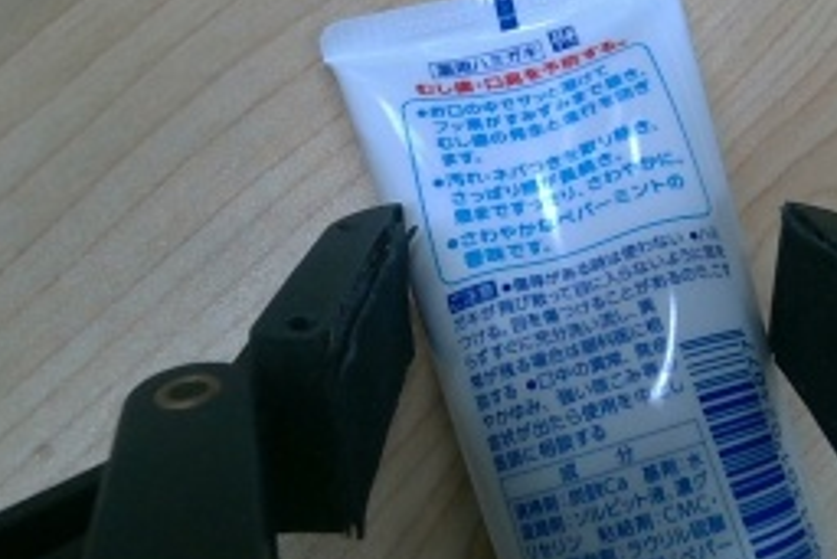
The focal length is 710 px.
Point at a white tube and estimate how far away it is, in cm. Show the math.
Position in the image: (583, 299)
Endpoints: (437, 353), (747, 272)
Apparent span = sqrt((747 - 437)^2 + (353 - 272)^2) = 320 px
True span ≈ 4.6 cm
Distance = focal length * true span / apparent span = 710 * 4.6 / 320 = 10.2 cm
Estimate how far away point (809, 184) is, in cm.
12.5
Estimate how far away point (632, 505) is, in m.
0.10
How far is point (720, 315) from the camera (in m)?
0.09
